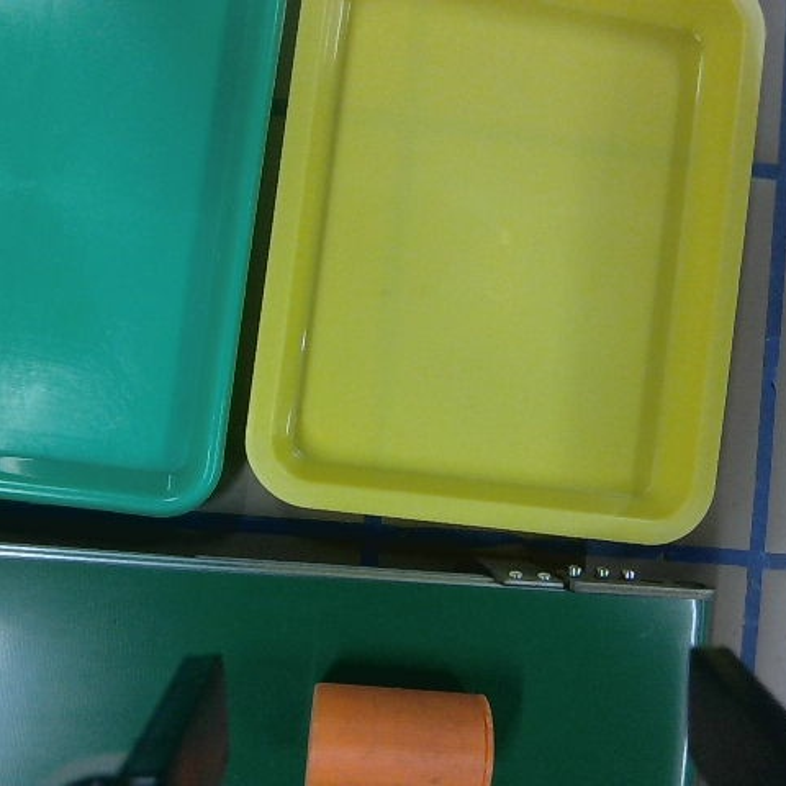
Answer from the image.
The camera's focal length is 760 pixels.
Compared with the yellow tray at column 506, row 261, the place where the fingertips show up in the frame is lower.
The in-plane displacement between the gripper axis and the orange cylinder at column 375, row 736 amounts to 2 cm left and 12 cm down.
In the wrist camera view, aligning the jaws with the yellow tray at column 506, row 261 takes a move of 5 cm right and 10 cm up.
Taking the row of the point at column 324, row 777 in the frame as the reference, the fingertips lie above it.
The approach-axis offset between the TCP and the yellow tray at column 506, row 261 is 30 cm.
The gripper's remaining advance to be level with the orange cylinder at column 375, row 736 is 17 cm.
